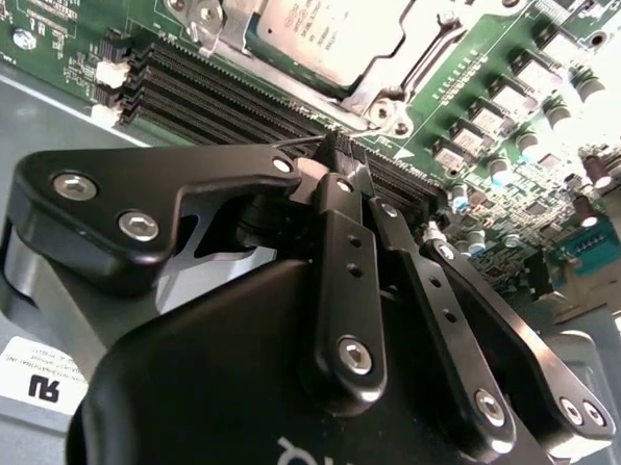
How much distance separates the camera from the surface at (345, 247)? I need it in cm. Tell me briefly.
In this image, the depth of the surface at (345, 247) is roughly 9.6 centimetres.
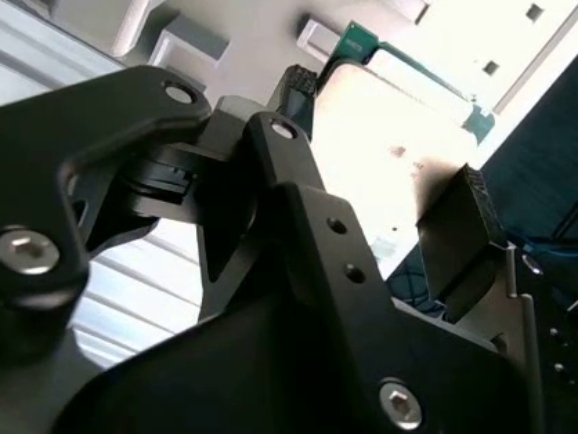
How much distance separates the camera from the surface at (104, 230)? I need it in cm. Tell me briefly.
In this image, the depth of the surface at (104, 230) is roughly 10.6 centimetres.
